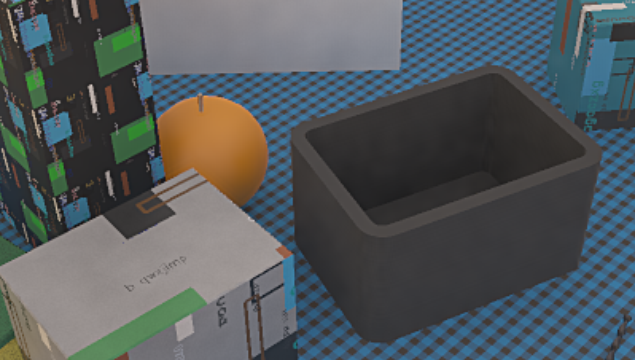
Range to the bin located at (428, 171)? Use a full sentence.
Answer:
As far as I can tell, the bin located at (428, 171) is 55.5 cm from the camera.
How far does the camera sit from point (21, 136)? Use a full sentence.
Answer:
Point (21, 136) has a depth from the camera of 46.3 cm.
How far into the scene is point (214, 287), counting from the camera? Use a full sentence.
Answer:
Relative to the camera, point (214, 287) sits at a depth of 40.8 cm.
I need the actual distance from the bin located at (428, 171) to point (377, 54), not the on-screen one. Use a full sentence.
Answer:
A string stretched from the bin located at (428, 171) to point (377, 54) would measure 12.4 cm.
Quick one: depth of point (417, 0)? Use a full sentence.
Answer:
Point (417, 0) lies at roughly 72.4 cm from the camera.
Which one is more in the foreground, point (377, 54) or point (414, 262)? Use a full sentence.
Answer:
The nearer to the camera, of point (377, 54) and point (414, 262), is point (414, 262).
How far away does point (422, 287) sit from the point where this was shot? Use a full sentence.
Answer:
The z-distance from the camera to point (422, 287) is 47.0 cm.
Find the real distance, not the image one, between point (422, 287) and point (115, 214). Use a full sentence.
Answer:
The distance of point (422, 287) from point (115, 214) is about 14.5 cm.
